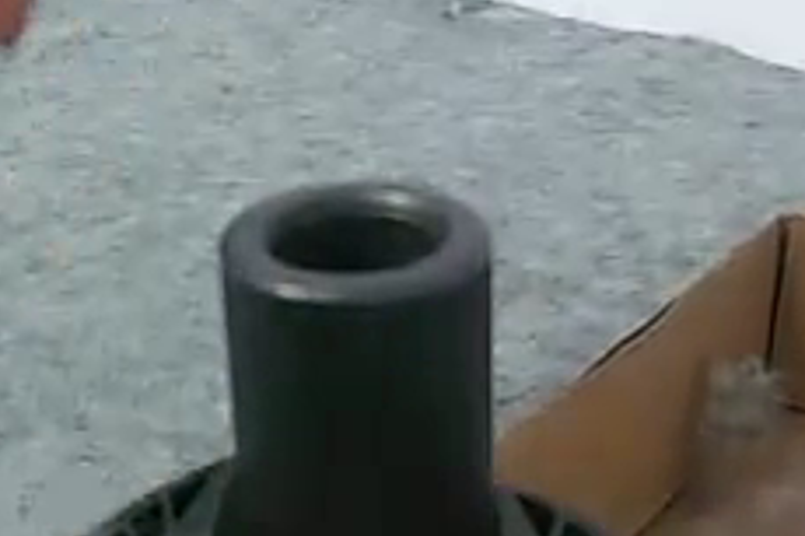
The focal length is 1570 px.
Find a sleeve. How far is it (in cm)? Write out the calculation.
Position in the image: (362, 380)
Edge pixels: (231, 456), (490, 451)
Span in the image = sqrt((490 - 231)^2 + (456 - 451)^2) = 259 px
True span ≈ 1.8 cm
Depth = focal length * true span / span in the image = 1570 * 1.8 / 259 = 10.9 cm
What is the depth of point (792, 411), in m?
0.32
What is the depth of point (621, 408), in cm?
27.3
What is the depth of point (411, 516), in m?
0.11
